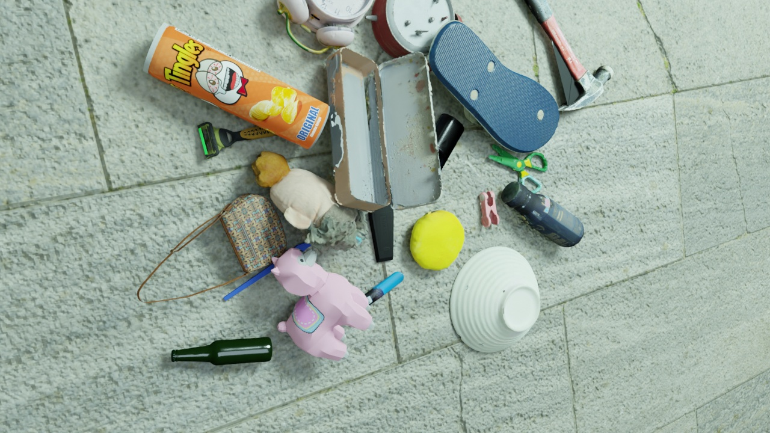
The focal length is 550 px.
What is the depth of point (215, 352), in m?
0.69
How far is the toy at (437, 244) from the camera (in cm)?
83.4
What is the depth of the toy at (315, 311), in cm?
72.4
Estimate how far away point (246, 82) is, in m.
0.64
